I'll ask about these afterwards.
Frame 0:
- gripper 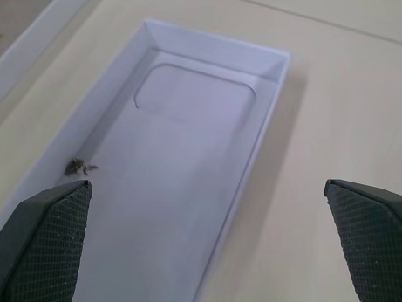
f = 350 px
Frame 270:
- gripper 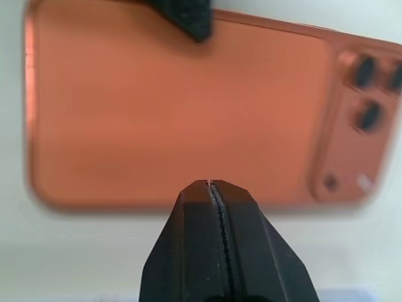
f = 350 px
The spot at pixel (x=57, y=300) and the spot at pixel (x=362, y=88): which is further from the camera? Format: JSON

{"answer": "spot at pixel (x=362, y=88)"}

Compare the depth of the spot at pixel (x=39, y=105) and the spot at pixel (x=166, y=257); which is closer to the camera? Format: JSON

{"answer": "spot at pixel (x=166, y=257)"}

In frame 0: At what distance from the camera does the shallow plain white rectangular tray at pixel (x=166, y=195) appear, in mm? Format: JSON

{"answer_mm": 198}

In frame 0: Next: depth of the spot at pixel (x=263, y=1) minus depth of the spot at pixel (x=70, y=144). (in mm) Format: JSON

{"answer_mm": 99}

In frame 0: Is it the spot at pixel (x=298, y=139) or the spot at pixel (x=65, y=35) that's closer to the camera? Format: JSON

{"answer": "spot at pixel (x=298, y=139)"}

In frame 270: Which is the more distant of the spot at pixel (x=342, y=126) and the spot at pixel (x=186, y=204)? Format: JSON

{"answer": "spot at pixel (x=342, y=126)"}

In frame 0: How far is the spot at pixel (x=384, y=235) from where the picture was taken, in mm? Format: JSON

{"answer_mm": 76}

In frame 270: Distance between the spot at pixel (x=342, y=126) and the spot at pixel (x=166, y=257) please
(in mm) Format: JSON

{"answer_mm": 142}

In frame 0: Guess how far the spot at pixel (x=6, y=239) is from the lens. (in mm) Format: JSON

{"answer_mm": 62}

